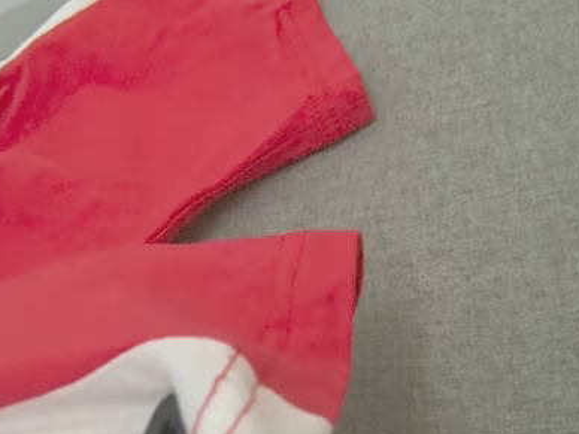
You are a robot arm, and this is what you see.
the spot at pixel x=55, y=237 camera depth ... 11 inches.
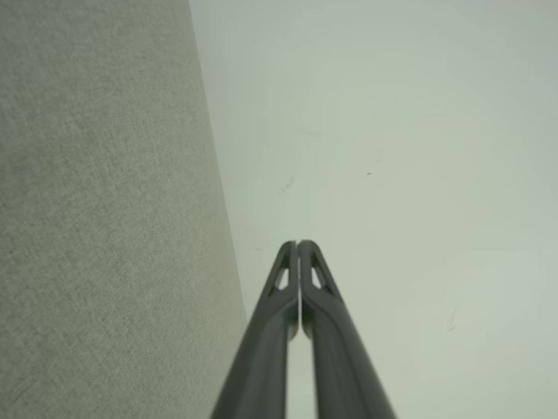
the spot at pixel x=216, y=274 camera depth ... 14 inches.
